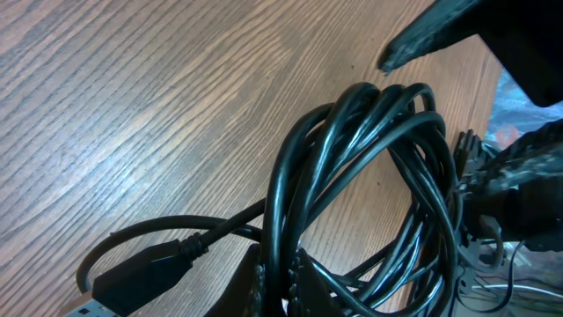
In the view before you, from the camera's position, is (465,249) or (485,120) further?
(485,120)

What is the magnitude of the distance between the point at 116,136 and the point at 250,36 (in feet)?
0.596

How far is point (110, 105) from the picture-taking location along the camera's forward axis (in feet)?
0.805

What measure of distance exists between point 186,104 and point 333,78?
194 mm

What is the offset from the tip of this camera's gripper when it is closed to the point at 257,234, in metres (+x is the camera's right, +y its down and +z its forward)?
(-0.009, -0.004, 0.017)

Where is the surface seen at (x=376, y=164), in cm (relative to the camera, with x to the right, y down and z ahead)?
(12.4, 0.7, 37.4)

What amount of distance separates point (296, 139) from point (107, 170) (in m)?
0.207

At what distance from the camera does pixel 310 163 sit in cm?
8.8

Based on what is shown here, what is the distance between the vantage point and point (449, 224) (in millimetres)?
124

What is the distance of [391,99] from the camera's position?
0.102m

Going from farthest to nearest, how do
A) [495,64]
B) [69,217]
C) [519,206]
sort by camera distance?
[495,64], [519,206], [69,217]

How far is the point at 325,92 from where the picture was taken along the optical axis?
1.182 ft

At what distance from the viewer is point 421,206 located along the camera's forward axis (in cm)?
12.7

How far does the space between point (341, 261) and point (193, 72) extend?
0.256m

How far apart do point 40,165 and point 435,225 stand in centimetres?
26.8

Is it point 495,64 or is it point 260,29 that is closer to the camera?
point 260,29

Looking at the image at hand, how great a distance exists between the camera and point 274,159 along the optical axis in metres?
0.307

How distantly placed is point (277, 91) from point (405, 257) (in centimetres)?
24.4

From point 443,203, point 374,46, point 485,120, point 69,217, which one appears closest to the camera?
point 443,203

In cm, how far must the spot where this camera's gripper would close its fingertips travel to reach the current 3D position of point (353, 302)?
3.7

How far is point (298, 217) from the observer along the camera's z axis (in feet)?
0.279

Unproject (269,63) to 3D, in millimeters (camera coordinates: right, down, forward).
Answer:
(-15, -110, 331)

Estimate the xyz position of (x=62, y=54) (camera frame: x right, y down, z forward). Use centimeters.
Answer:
(-18.4, -8.8, 23.7)

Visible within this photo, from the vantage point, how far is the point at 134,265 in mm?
115

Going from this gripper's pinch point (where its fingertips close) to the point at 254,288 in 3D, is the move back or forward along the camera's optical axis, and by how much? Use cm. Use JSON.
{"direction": "back", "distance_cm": 3.0}

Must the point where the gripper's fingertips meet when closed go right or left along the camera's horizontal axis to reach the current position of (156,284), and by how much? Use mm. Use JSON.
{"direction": "left", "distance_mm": 51}

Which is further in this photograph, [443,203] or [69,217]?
[69,217]
